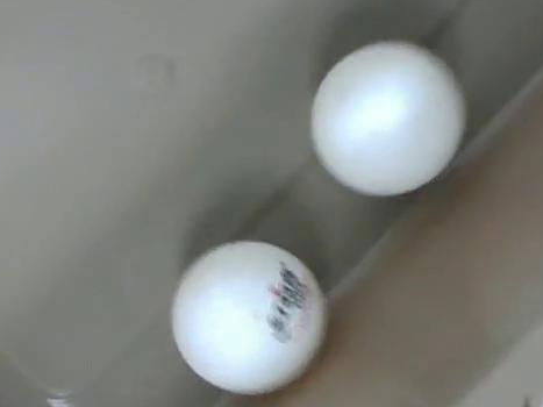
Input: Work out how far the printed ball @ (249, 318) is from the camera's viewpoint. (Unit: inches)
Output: Close to 10.3 in.
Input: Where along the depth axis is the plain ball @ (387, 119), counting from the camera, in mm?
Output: Around 266 mm.
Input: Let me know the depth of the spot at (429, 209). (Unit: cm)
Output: I'd estimate 29.6 cm.
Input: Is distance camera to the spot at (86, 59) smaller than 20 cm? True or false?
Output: False.
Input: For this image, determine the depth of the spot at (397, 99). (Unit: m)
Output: The camera is 0.265 m from the spot at (397, 99).
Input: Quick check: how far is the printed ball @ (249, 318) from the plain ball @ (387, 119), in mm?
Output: About 61 mm apart.
